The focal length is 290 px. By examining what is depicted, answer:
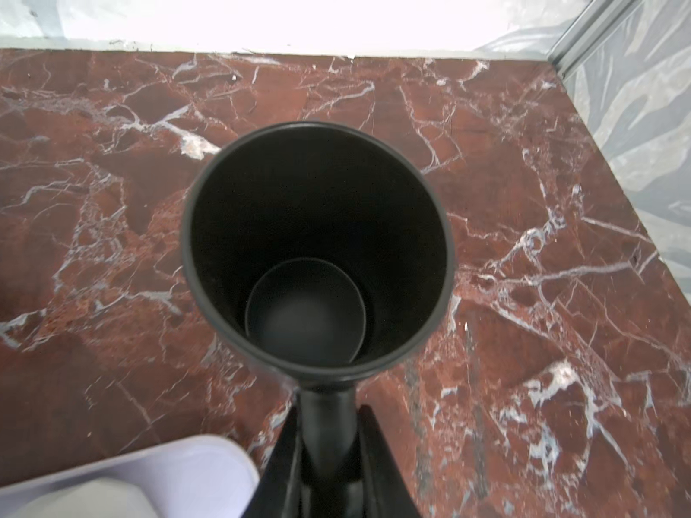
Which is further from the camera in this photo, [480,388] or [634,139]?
[634,139]

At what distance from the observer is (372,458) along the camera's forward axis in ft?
0.218

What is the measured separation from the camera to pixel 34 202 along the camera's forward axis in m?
0.191

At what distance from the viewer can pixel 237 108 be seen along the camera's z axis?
25.5 cm

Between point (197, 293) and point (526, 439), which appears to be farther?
point (526, 439)

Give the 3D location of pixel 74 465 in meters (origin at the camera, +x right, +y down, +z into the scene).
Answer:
(-0.148, 0.106, 0.152)

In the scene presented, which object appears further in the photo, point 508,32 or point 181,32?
point 508,32

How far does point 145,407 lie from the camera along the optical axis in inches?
6.63

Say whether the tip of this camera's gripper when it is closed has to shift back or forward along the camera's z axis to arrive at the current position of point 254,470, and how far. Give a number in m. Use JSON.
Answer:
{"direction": "forward", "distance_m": 0.066}

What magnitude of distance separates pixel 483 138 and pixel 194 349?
1.067ft

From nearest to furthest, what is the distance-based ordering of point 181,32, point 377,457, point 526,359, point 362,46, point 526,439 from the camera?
point 377,457, point 526,439, point 526,359, point 181,32, point 362,46

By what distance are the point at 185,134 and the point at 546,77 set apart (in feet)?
1.392

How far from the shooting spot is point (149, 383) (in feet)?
0.568

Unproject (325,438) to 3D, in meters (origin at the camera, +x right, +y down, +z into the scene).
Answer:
(-0.005, 0.042, 0.073)

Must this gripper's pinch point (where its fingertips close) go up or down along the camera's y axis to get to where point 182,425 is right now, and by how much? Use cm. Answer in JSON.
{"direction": "down", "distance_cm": 4.3}

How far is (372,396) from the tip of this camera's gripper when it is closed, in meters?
0.115

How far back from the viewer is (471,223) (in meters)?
0.271

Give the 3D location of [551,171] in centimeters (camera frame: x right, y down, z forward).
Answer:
(21.8, -8.7, 31.9)

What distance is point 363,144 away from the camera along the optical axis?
0.099 meters

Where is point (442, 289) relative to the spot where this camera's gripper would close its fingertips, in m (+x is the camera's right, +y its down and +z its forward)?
(0.032, -0.042, -0.010)

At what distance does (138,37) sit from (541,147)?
0.429 m

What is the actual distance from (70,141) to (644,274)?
0.517 metres

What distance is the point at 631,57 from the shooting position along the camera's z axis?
37.3 centimetres

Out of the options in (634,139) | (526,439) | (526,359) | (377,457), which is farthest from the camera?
(634,139)

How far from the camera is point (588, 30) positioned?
383 millimetres

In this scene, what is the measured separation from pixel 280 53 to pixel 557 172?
31.2 centimetres

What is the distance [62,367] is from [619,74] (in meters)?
0.629
